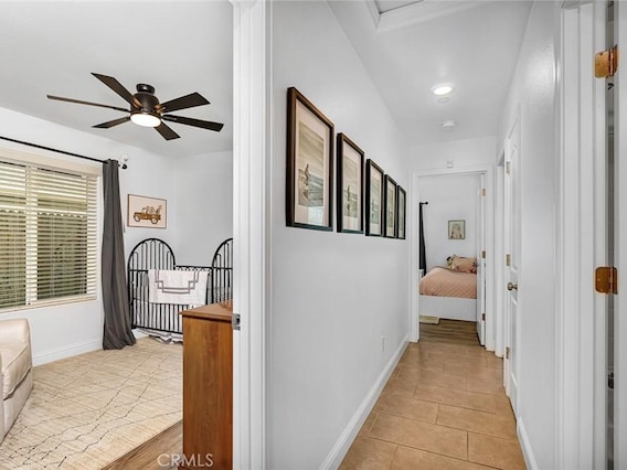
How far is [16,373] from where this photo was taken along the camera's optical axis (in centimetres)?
216

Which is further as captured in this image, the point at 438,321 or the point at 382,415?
the point at 438,321

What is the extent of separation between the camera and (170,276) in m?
3.99

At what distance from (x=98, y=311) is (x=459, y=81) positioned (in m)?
4.54

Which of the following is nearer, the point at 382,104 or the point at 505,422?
the point at 505,422

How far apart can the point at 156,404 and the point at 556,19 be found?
3.23 meters

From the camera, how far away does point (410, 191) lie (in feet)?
14.0

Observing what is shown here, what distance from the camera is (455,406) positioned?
2498 millimetres

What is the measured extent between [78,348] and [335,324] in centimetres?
345

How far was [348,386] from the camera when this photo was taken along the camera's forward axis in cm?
202

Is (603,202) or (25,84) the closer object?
(603,202)

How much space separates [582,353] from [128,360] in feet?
12.6

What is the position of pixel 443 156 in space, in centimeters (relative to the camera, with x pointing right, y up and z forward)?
(163, 99, 415)

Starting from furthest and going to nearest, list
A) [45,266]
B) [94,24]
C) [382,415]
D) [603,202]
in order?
[45,266] > [382,415] > [94,24] > [603,202]

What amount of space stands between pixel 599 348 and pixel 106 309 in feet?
14.5

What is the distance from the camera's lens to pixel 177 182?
5.18 meters

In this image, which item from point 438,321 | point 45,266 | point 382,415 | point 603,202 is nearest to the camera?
point 603,202

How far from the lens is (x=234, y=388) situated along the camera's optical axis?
4.06 feet

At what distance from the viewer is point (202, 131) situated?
4002 millimetres

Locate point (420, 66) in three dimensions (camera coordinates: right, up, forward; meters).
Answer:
(0.77, 1.22, 2.40)

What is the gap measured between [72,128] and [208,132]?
4.84 ft

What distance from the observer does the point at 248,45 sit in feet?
3.97

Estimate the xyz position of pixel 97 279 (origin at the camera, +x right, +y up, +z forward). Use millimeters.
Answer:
(-2615, -541, 3966)
